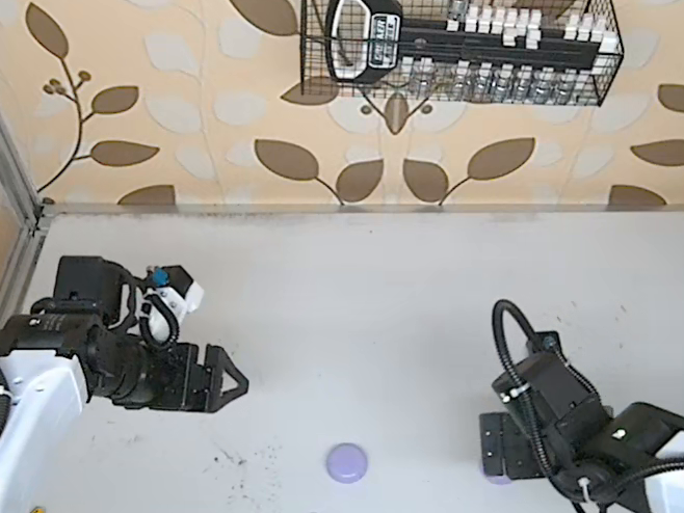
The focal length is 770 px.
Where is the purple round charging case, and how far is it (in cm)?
(346, 462), 94.1 cm
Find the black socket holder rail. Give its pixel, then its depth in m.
(371, 36), 0.850 m
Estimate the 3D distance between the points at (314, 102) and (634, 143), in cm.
49.3
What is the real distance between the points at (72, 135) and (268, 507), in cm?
63.7
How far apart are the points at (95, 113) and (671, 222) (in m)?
0.910
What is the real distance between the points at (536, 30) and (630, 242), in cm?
49.5
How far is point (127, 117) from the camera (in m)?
1.126
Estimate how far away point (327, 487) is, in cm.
94.0
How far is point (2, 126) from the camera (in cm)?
114.4
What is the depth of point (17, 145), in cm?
117.7
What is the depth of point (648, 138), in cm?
116.0
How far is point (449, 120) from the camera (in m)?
1.137
